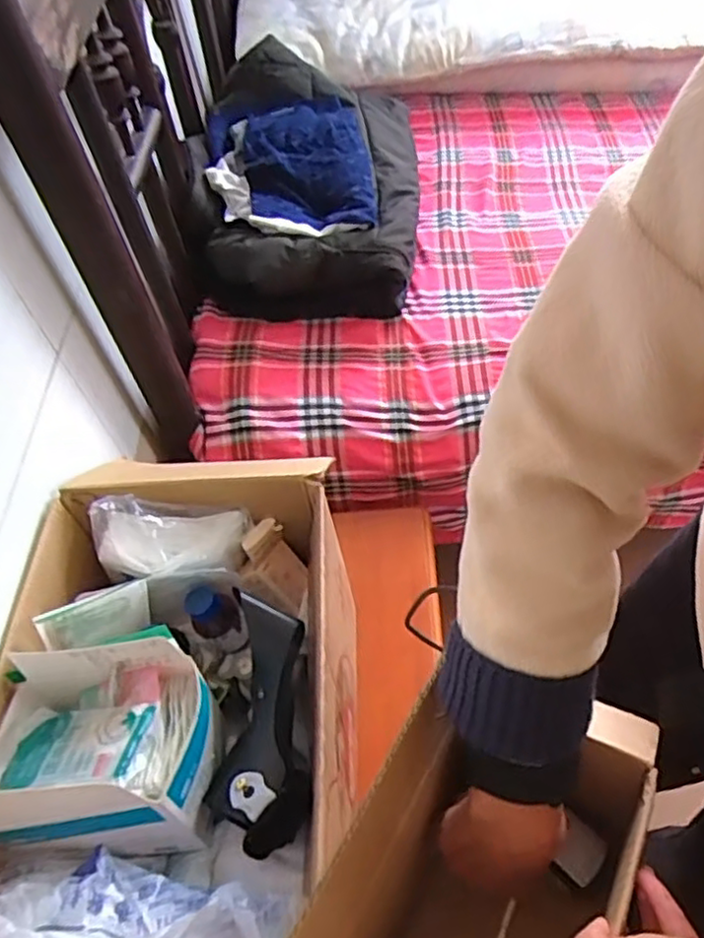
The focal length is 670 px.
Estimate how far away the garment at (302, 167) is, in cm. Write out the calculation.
Edge pixels: (204, 173), (375, 174)
Real span ≈ 25.9 cm
Span in the image = √((375 - 204)² + (174 - 173)²) = 171 px
Depth = focal length × real span / span in the image = 670 × 25.9 / 171 = 101.5 cm
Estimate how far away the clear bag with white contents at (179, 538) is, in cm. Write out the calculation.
Edge pixels: (92, 540), (251, 524)
Real span ≈ 15.6 cm
Span in the image = √((251 - 92)² + (540 - 524)²) = 160 px
Depth = focal length × real span / span in the image = 670 × 15.6 / 160 = 65.3 cm
